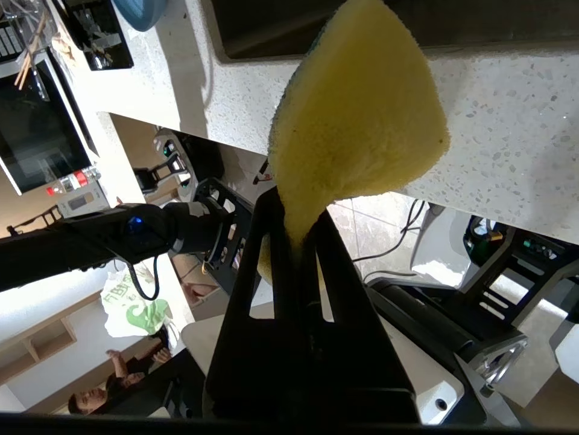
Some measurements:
Prompt: Tell me how far into the scene the point at x=437, y=60 sits, measured from the camera. Report lengths in cm.
Response: approx. 23.6cm

Prompt: Say the depth of the point at x=204, y=348. Report lengths in cm.
Response: approx. 31.7cm

Prompt: How far away from the viewer does the point at x=560, y=188 sit, in cm?
Response: approx. 21.8cm

Prompt: Estimate depth: the point at x=254, y=133. Report lengths in cm.
Response: approx. 43.4cm

Prompt: Can you see whether the point at x=433, y=387 or the point at x=286, y=34 is farther from the camera?
Response: the point at x=286, y=34

Prompt: Report the depth value at the point at x=10, y=327. Report lengths in cm.
Response: approx. 260.8cm

Prompt: Please compute the straight-line distance between the point at x=10, y=327 and the point at x=560, y=188. Report lengths in cm.
Response: approx. 331.7cm

Prompt: How far do you reckon the point at x=433, y=387 is from the point at x=286, y=34, in cm?
Response: approx. 41.1cm

